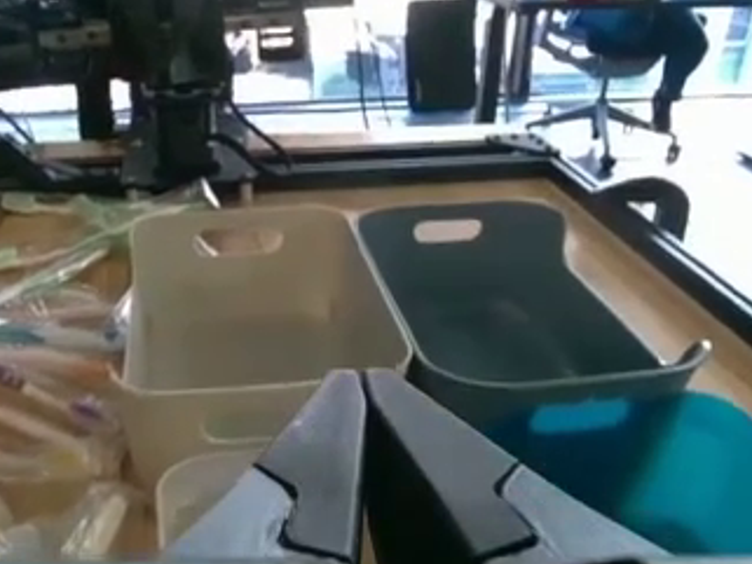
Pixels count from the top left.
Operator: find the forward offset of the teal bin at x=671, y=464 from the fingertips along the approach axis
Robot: 7.9 in in the pointing direction.
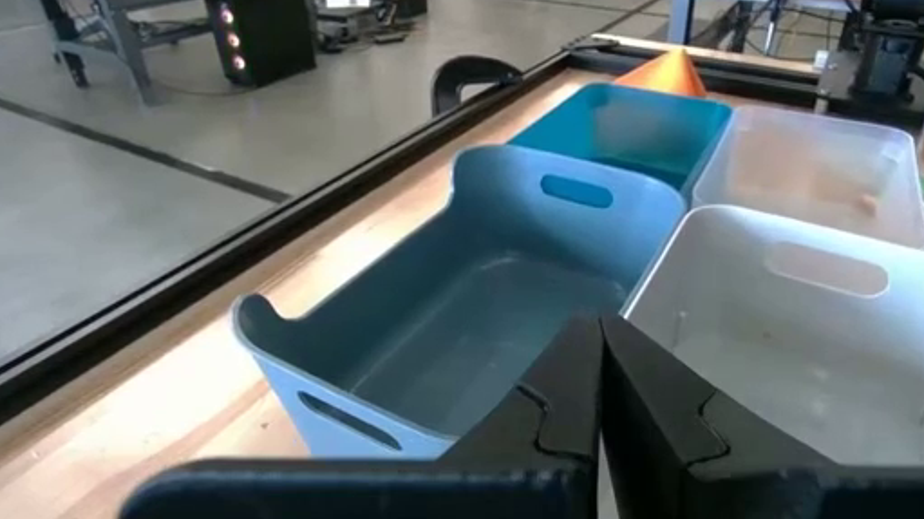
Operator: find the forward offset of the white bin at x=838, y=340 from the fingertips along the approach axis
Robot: 6.8 in in the pointing direction.
